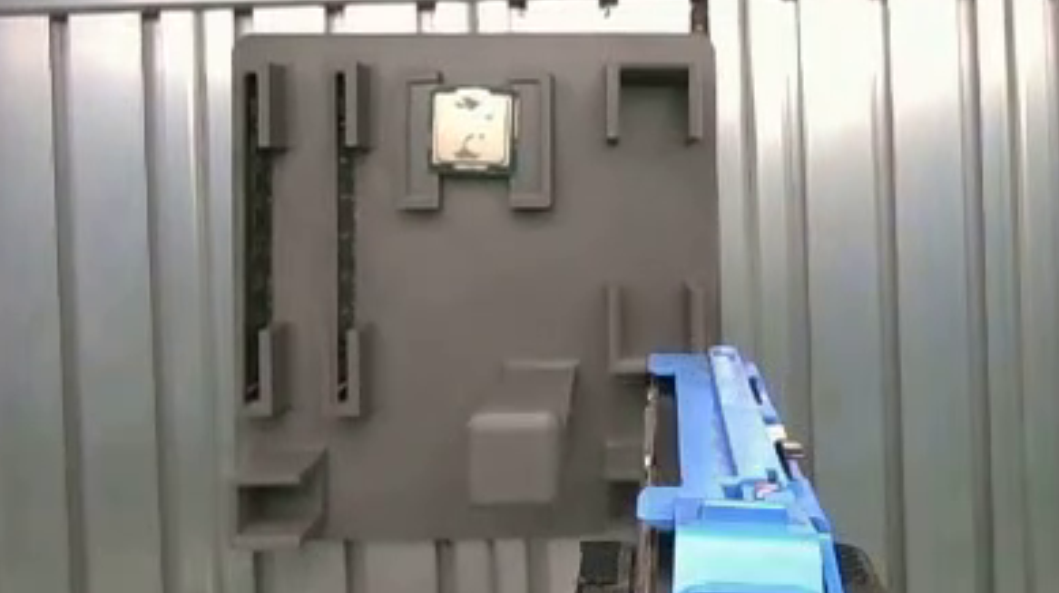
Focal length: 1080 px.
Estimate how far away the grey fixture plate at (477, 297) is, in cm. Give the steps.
Actual size ≈ 21.8 cm
Edges: (476, 36), (476, 539)
Size in the image = 539 - 36 = 503 px
Depth = focal length × actual size / size in the image = 1080 × 21.8 / 503 = 46.8 cm
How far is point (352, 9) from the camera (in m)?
0.47
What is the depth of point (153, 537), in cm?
46.7
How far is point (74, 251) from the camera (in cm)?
46.6
